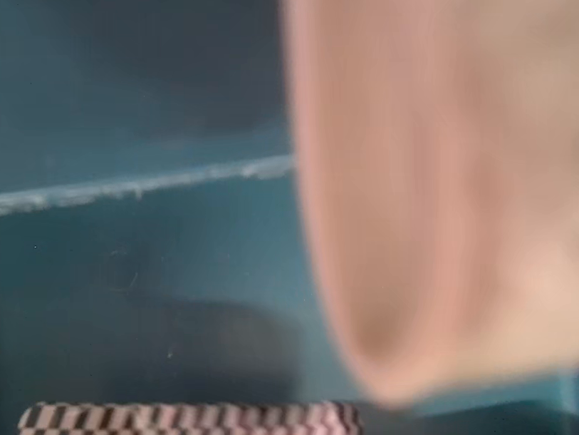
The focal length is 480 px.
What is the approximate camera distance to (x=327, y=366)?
0.126 m

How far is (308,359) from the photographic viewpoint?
4.93 inches

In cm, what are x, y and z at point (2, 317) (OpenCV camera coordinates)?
(-7.5, 2.4, 11.1)

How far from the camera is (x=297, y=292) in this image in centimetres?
12.8

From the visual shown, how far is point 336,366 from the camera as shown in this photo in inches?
4.99

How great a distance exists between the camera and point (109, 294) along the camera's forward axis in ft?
0.386

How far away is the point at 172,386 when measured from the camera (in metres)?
0.117

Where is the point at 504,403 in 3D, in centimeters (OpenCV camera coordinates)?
(5.7, 4.8, 13.9)

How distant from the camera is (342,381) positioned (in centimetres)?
12.7

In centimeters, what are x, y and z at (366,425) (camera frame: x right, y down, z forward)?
(2.0, 5.2, 12.8)

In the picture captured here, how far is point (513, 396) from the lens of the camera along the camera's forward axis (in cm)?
14.0

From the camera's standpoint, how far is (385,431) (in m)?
0.129
